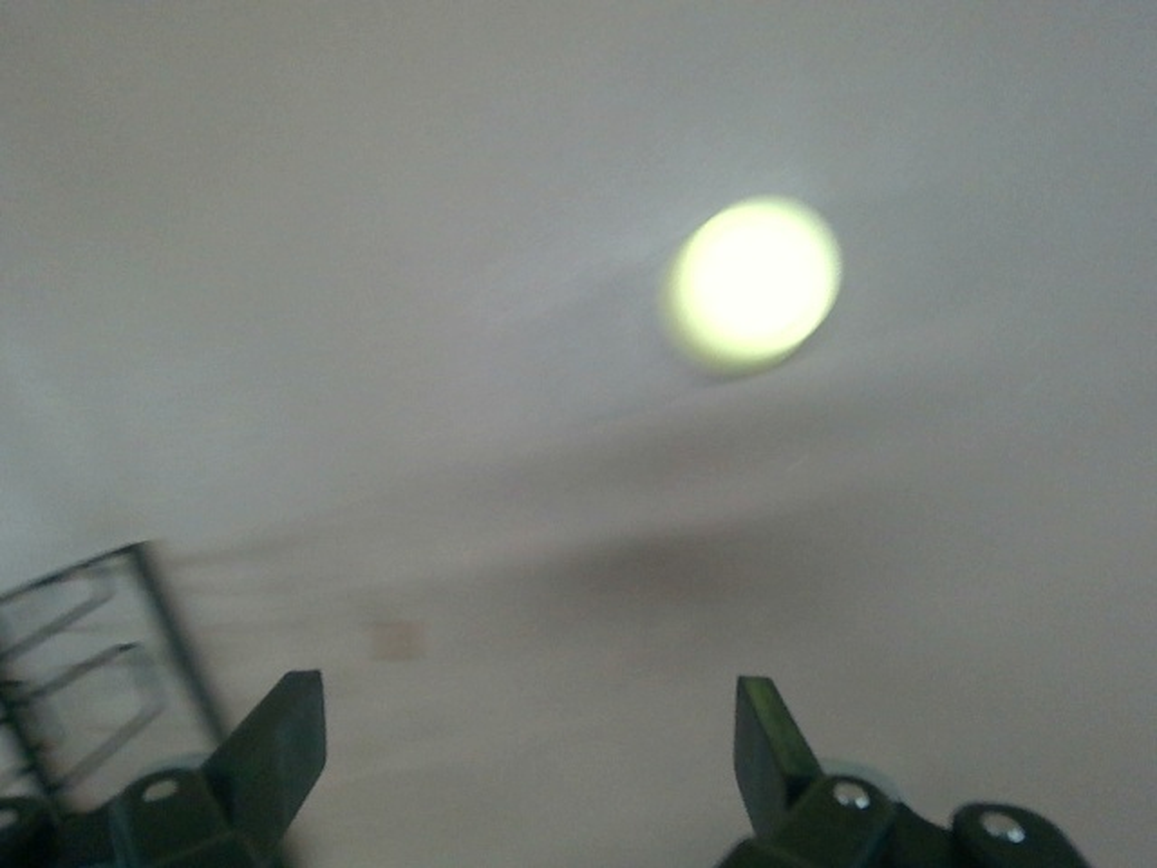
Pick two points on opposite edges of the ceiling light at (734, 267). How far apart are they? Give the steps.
Real size ≈ 5.8 cm
Edge pixels: (696, 229), (805, 339)
Size in pixels = sqrt((805 - 696)^2 + (339 - 229)^2) = 155 px
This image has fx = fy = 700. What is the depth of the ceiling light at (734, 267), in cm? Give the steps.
Distance = focal length * real size / size in pixels = 700 * 5.8 / 155 = 26.2 cm
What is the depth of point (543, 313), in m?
0.35
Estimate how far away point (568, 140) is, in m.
0.34
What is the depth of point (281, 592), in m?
0.39
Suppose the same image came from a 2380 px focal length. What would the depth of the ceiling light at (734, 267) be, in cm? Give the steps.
Distance = focal length * real size / size in pixels = 2380 * 5.8 / 155 = 89.1 cm
